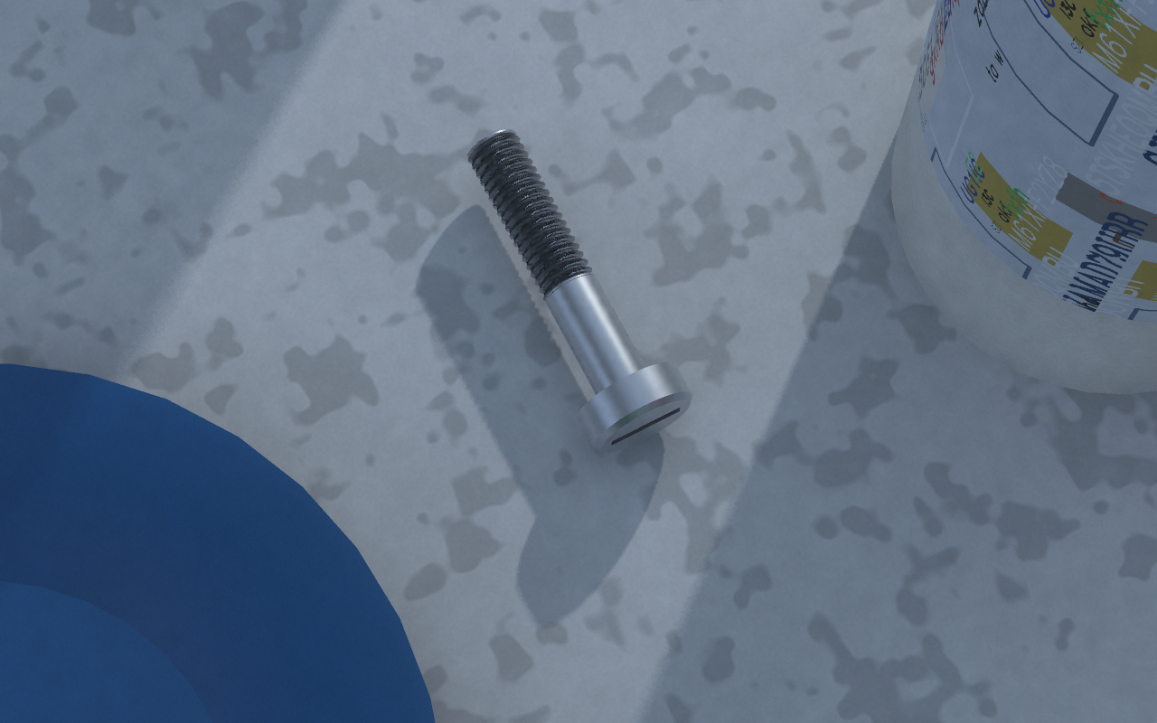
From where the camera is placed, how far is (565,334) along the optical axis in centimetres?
42.3

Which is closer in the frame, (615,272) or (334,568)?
(334,568)

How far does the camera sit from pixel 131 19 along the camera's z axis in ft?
1.48

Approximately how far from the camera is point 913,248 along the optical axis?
431 mm

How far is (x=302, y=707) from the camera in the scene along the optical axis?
40.4 centimetres

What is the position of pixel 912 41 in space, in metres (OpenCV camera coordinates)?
(0.060, -0.058, 0.450)

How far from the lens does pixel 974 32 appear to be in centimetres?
35.4

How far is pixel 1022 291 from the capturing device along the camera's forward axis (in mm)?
399

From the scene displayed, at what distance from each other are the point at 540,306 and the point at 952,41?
0.324ft

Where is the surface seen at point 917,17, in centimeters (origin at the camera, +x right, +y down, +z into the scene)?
(6.2, -6.2, 45.1)

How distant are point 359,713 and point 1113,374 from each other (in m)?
0.14

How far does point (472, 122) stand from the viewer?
0.45 meters

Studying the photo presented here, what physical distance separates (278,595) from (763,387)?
91 mm

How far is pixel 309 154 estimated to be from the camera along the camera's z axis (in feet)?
1.46

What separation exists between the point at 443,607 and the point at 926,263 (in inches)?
3.99

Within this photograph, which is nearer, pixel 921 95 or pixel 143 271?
pixel 921 95
